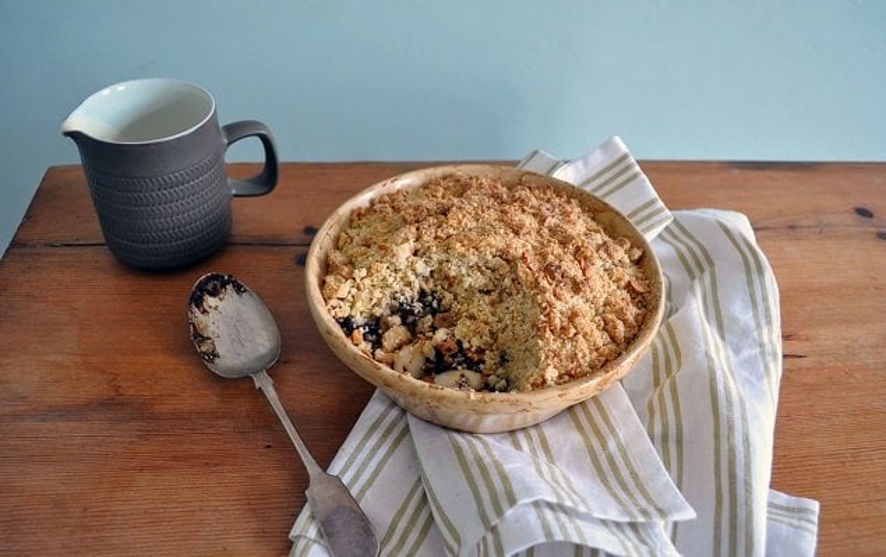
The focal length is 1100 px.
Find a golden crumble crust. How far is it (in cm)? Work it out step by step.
Location: (484, 282)
Endpoints: (328, 268), (646, 302)
Apparent span = √((646 − 328)² + (302 − 268)²) = 320 px
True span ≈ 19.3 cm
Distance from the camera = focal length × true span ÷ apparent span = 1100 × 19.3 ÷ 320 = 66.3 cm
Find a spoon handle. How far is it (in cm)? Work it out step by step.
Location: (288, 425)
Endpoints: (258, 372), (316, 475)
Apparent span = √((316 − 258)² + (475 − 372)²) = 118 px
True span ≈ 7.2 cm
Distance from the camera = focal length × true span ÷ apparent span = 1100 × 7.2 ÷ 118 = 67.1 cm
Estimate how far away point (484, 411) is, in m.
0.60
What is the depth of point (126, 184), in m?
0.70
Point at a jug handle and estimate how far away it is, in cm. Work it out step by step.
Location: (271, 158)
Endpoints: (246, 120), (260, 194)
Apparent span = √((260 − 246)² + (194 − 120)²) = 75 px
True span ≈ 5.3 cm
Distance from the camera = focal length × true span ÷ apparent span = 1100 × 5.3 ÷ 75 = 77.7 cm
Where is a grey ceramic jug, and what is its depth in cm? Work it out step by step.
Location: (162, 171)
Endpoints: (109, 87), (212, 251)
Apparent span = √((212 − 109)² + (251 − 87)²) = 194 px
True span ≈ 12.8 cm
Distance from the camera = focal length × true span ÷ apparent span = 1100 × 12.8 ÷ 194 = 72.6 cm
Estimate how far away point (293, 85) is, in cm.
97.9
